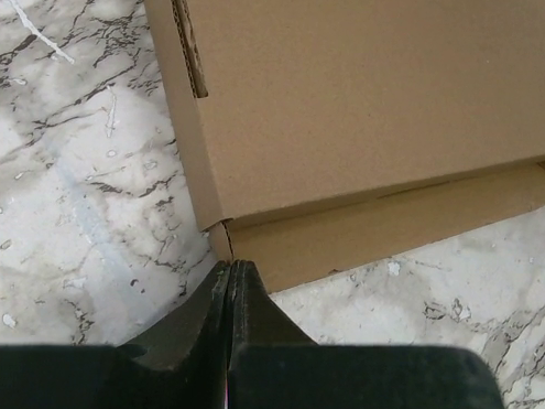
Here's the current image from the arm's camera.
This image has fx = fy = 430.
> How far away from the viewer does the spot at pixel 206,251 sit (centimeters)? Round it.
16 cm.
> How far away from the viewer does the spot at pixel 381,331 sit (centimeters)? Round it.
19 cm.
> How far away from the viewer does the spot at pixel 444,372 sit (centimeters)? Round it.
3 cm.
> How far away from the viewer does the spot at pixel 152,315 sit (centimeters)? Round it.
15 cm.
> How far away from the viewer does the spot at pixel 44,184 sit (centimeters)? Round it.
14 cm.
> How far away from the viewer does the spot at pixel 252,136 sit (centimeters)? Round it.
14 cm.
